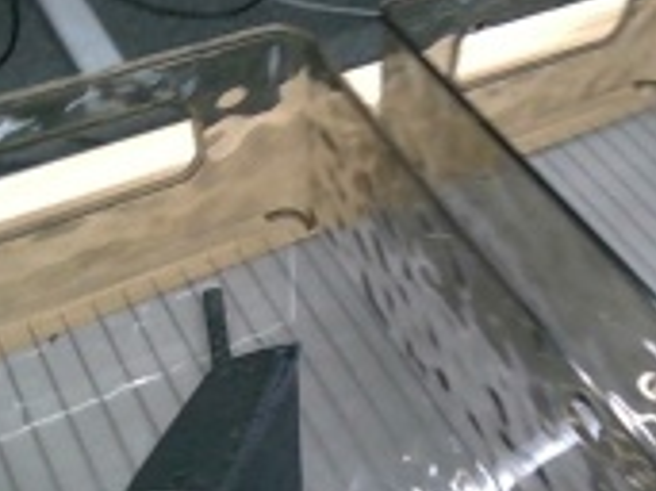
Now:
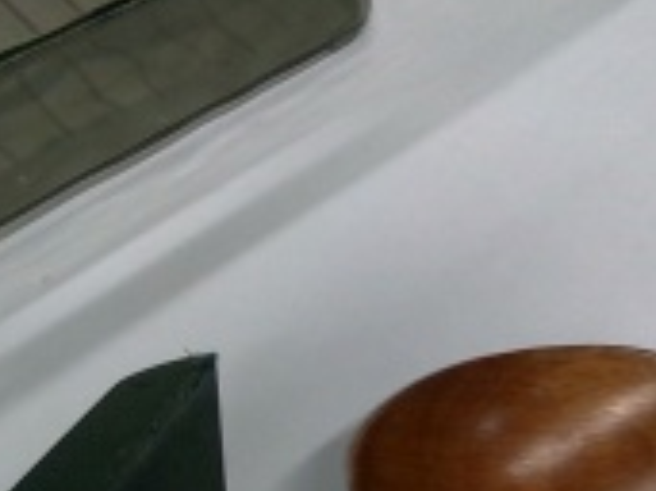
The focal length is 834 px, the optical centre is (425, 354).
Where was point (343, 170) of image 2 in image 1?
out of view
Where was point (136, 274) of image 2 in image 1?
out of view
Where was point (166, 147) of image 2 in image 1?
out of view
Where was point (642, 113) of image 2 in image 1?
out of view
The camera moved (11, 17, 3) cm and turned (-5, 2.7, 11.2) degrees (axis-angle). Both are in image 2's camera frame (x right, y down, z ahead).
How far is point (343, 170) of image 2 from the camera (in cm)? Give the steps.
Same point in image 1: out of view, so can't triangulate
Estimated depth ≈ 16.5 cm
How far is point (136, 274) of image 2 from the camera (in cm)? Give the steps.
Same point in image 1: out of view, so can't triangulate
Estimated depth ≈ 15.1 cm
